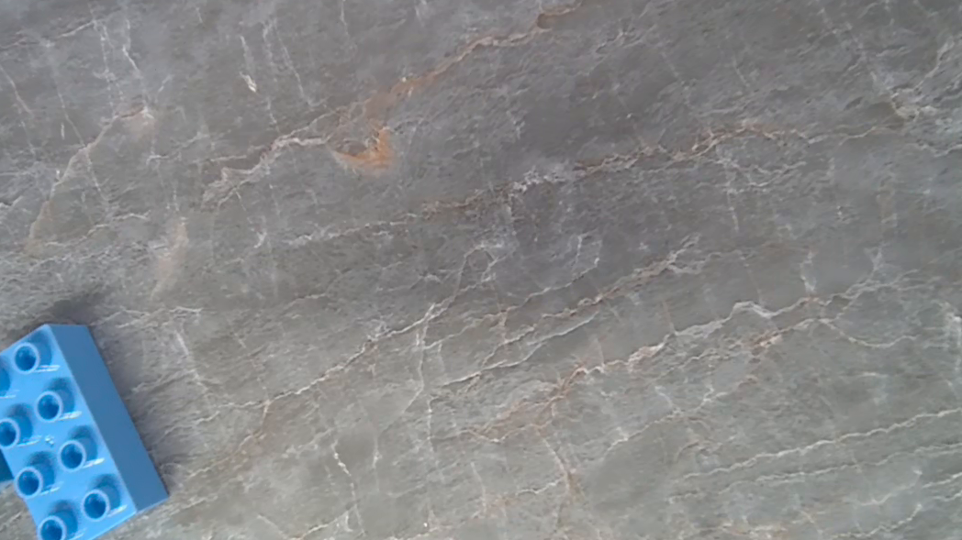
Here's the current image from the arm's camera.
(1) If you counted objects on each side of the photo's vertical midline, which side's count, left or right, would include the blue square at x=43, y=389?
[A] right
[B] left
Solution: B
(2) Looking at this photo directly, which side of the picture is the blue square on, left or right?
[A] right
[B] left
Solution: B
